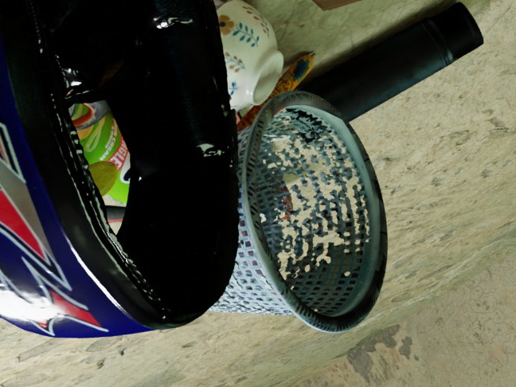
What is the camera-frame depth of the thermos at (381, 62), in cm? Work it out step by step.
Opposite edges: (326, 100), (474, 18)
Physical span across the view ~ 20.6 cm
Span in the image = sqrt((474 - 326)**2 + (100 - 18)**2) = 169 px
Focal length ~ 730 px
Depth = focal length * physical span / span in the image = 730 * 20.6 / 169 = 89.0 cm
